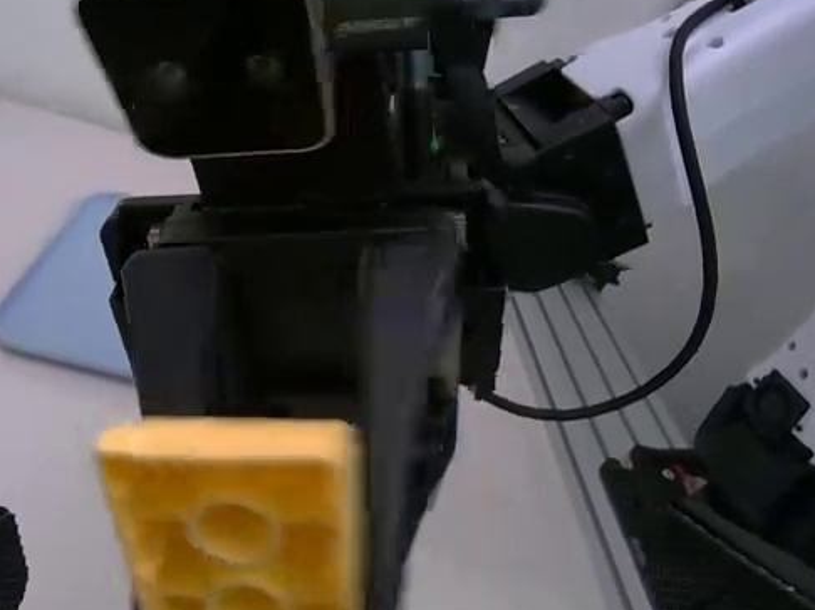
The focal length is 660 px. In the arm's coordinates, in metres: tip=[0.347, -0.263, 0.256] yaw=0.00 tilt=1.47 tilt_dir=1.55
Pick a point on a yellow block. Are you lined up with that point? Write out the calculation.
Yellow block: pixel (237, 513)
Going straight down, the gripper lands at: (338, 540)
Error right in the picture ≈ -0.015 m
Error up in the picture ≈ -0.002 m
Picture right, in the arm's axes = (cos(yaw), sin(yaw)) = (cos(0.00), sin(0.00)) = (1.000, 0.000)
Picture up, in the arm's axes = (-sin(yaw), cos(yaw)) = (0.000, 1.000)
Move = error right · picture right + error up · picture up = -0.015 · (1.000, 0.000) + (-0.002) · (0.000, 1.000) = (-0.015, -0.002) m
Goal = tip + move = (0.347, -0.263) + (-0.015, -0.002) = (0.332, -0.265) m
Length of the move = √((-0.015)² + (-0.002)²) = 0.015 m
Lined up (within 0.02 m)? 0.015 < 0.02, so yes
